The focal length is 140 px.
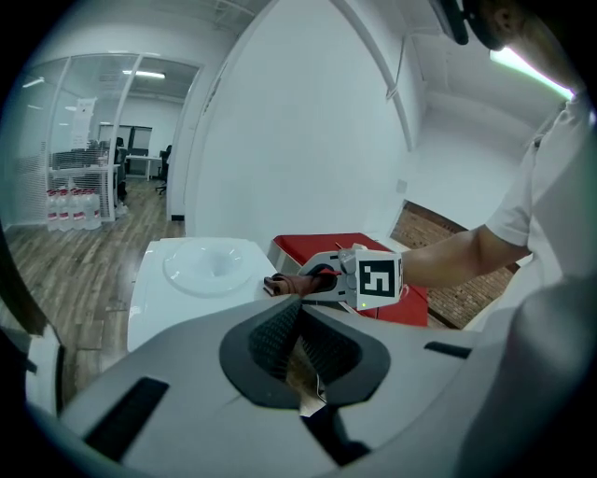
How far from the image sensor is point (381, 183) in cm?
131.1

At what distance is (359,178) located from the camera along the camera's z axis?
100.3 centimetres

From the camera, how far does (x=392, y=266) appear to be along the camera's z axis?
16.9 cm

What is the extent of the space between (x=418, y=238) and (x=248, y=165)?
240.1 centimetres

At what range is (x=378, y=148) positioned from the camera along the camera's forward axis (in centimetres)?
99.2

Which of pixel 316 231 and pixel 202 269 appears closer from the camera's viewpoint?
pixel 202 269

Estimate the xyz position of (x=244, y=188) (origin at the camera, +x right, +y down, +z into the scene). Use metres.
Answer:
(-0.207, -0.179, 0.509)

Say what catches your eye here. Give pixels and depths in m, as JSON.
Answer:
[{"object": "dispenser", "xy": [201, 274], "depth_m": 0.225}]

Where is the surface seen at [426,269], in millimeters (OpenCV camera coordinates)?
(263, 72, 227)

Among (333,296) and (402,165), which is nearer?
(333,296)

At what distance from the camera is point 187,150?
4.703 feet

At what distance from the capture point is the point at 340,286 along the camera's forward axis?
24.2 cm

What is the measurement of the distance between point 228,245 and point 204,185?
0.812 feet

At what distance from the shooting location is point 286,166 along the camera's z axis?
22.78 inches

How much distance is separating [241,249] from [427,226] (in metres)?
2.45

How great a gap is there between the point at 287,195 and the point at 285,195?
11 millimetres

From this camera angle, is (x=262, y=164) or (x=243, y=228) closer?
(x=262, y=164)

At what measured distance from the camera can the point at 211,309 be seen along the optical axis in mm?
184
